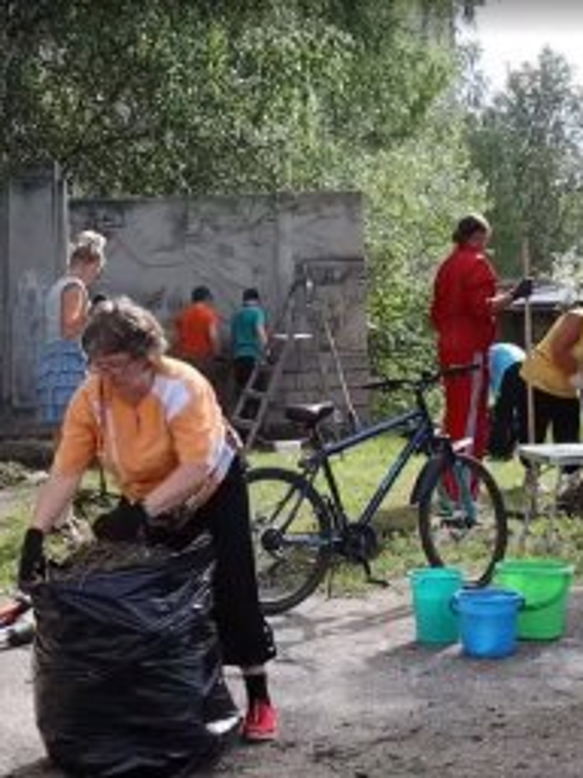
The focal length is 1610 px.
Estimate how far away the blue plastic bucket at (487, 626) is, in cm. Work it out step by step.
Edges: (488, 585), (488, 658)
Physical size ≈ 29.6 cm
Apparent size = 658 - 585 = 73 px
Depth = focal length · physical size / apparent size = 1610 · 29.6 / 73 = 652.8 cm
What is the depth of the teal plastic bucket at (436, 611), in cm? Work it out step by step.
Edges: (436, 567), (436, 646)
Physical size ≈ 33.6 cm
Apparent size = 646 - 567 = 79 px
Depth = focal length · physical size / apparent size = 1610 · 33.6 / 79 = 684.8 cm
